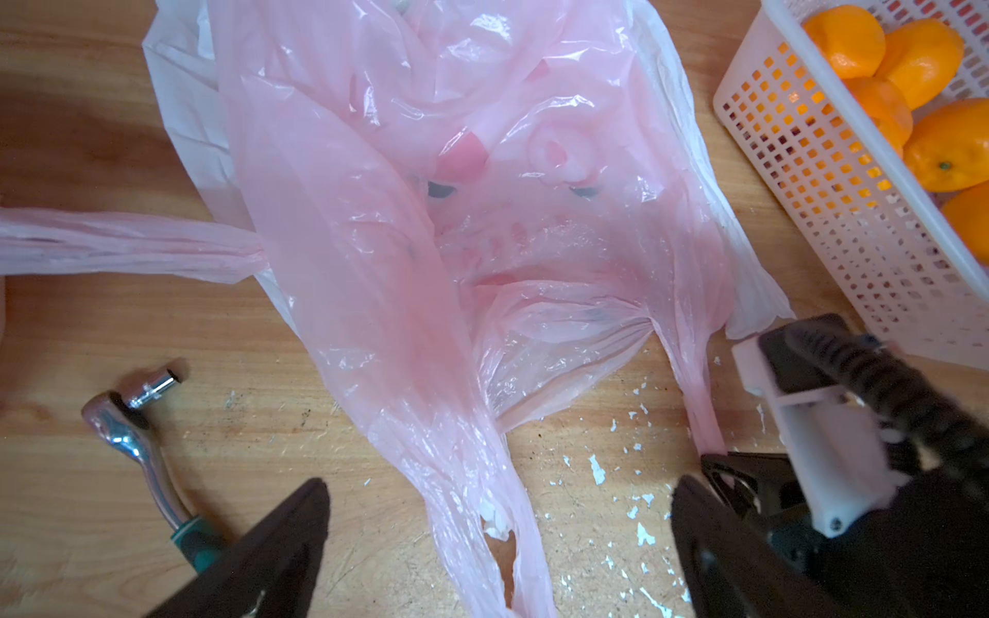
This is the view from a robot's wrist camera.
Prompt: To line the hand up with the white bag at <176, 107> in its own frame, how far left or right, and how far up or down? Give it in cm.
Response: 17.9 left and 9.0 up

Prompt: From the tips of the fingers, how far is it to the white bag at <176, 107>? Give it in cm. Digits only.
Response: 25.2

